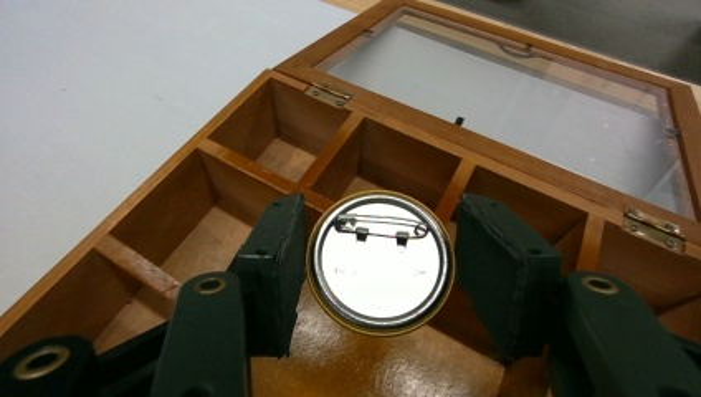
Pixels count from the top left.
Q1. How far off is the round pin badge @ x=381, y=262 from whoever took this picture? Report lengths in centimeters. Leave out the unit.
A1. 8.9

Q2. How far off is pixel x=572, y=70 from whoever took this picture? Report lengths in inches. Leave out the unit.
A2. 11.7

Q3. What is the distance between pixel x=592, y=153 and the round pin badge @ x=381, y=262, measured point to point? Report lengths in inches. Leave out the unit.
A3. 9.0

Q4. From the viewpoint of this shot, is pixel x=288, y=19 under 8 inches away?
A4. No

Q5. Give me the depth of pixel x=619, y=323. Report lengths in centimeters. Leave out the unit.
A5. 5.4

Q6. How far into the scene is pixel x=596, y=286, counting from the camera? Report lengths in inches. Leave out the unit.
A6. 2.5

